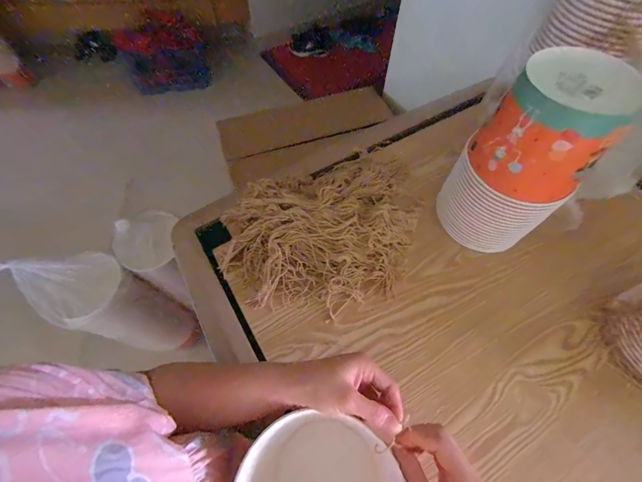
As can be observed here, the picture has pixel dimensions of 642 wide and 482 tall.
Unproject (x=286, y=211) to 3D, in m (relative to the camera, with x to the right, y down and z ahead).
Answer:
(-0.058, -0.050, 0.512)

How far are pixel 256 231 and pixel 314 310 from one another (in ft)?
0.530

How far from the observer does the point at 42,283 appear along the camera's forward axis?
601mm

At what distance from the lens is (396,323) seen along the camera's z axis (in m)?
0.491

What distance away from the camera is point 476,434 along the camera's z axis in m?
0.414

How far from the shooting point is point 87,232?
624 millimetres

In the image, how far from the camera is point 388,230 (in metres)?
0.512

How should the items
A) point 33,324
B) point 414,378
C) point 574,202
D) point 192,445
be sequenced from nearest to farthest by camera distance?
point 192,445, point 414,378, point 33,324, point 574,202

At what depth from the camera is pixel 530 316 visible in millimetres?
491

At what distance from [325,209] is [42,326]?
617 millimetres

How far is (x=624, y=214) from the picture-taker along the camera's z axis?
0.626 m

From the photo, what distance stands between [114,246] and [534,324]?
824 millimetres

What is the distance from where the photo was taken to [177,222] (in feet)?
2.354

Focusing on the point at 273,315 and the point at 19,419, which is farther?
the point at 273,315

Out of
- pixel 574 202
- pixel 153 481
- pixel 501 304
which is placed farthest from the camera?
pixel 574 202

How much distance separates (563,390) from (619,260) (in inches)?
14.19

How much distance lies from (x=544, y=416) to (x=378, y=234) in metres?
0.347

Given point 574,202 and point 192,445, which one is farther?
point 574,202

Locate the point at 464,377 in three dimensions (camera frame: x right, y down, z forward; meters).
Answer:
(0.213, 0.202, 0.452)

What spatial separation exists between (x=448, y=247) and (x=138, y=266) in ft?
2.246

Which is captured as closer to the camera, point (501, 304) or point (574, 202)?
point (501, 304)

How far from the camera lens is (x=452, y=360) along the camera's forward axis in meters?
0.464

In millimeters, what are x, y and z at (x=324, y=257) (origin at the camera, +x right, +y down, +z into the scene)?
(6, 27, 501)
